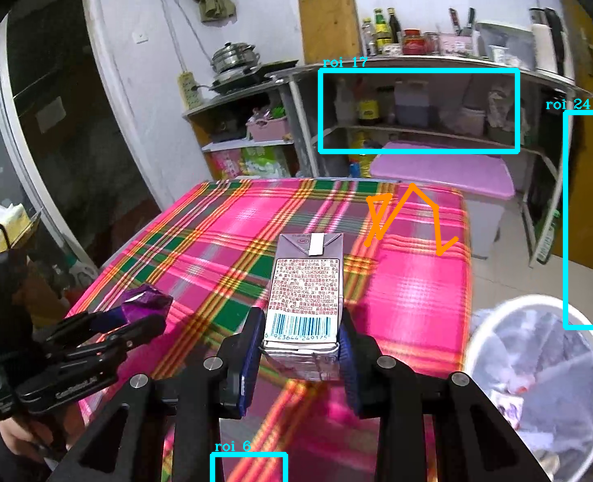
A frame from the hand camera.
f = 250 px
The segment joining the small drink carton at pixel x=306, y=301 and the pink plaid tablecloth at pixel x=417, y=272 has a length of 7 in.
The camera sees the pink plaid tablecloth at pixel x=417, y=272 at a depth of 9 in.
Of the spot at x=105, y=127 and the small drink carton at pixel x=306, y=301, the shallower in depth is the small drink carton at pixel x=306, y=301.
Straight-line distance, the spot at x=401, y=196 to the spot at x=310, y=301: 12 in.
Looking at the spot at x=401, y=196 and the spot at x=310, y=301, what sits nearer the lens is the spot at x=310, y=301.
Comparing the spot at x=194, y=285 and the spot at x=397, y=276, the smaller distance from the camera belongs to the spot at x=397, y=276.
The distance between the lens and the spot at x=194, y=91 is 47 in.
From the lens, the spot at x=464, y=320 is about 7 in away.
